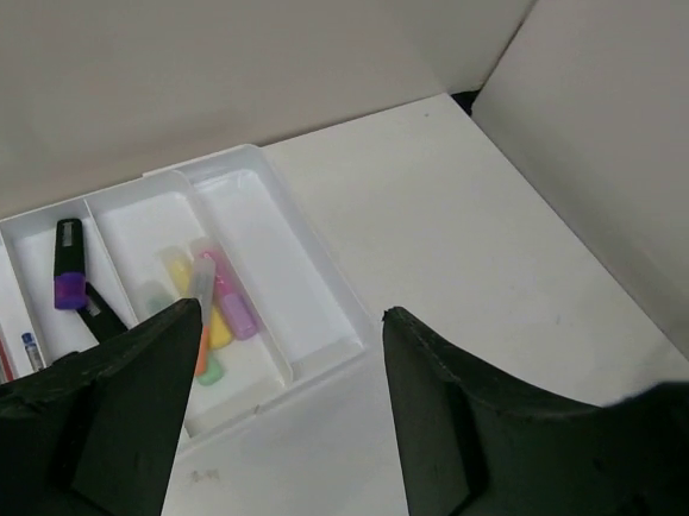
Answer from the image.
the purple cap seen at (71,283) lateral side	left
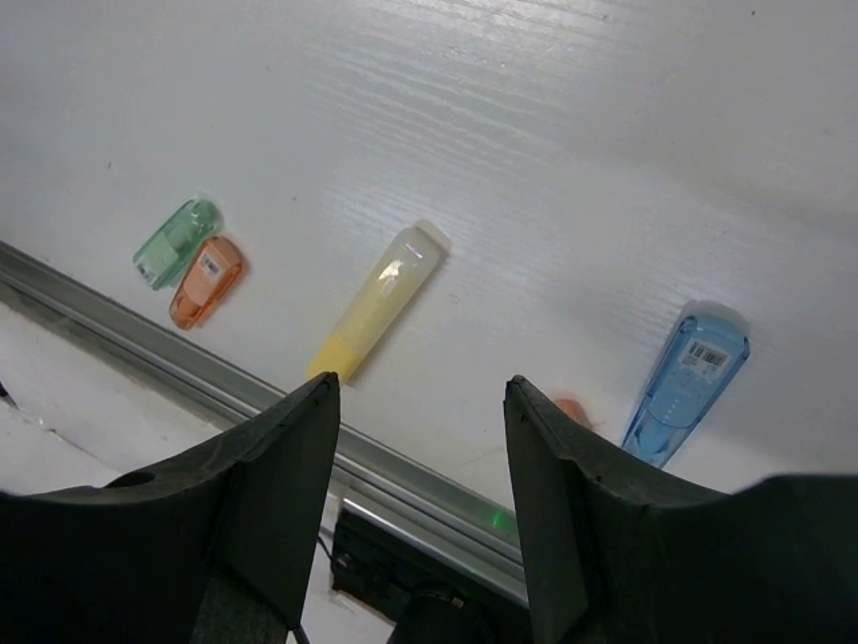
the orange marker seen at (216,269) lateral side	left
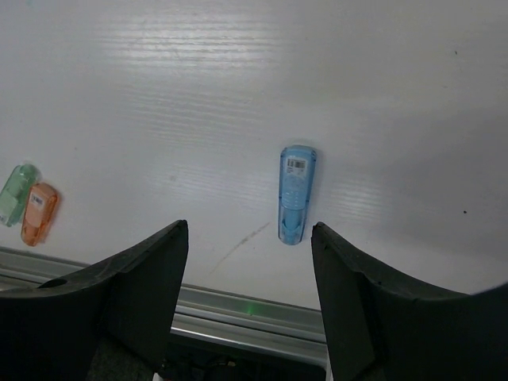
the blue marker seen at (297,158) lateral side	right
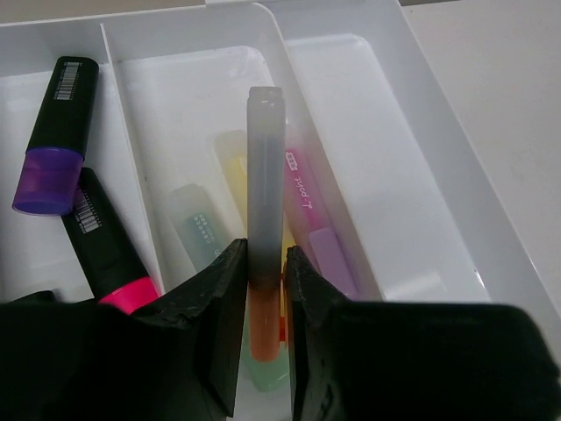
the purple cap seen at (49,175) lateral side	left
